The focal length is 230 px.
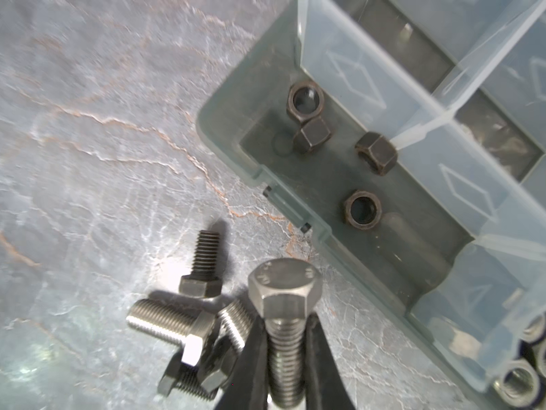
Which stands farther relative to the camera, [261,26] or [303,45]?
[261,26]

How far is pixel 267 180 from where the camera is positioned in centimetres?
9.8

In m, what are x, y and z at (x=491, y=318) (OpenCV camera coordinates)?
(0.097, 0.047, 0.099)

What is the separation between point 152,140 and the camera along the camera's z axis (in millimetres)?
150

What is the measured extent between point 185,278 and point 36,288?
0.353 ft

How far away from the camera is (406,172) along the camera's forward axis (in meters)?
0.133

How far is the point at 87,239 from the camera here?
15.3 cm

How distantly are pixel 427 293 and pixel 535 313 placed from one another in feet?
0.168

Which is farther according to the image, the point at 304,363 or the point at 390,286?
the point at 390,286

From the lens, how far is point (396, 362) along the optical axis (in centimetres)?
14.1

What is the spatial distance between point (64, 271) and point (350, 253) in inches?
7.11

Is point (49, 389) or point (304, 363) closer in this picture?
point (304, 363)

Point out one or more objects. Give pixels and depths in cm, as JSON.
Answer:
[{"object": "pale dividers", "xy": [446, 117], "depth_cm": 8.2}]

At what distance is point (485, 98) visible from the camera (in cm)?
13.1

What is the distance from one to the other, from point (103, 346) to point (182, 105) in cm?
15.1

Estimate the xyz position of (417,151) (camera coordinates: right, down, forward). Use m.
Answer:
(0.071, -0.025, 0.110)

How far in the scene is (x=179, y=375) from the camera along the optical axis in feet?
0.451

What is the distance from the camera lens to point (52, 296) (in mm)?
155
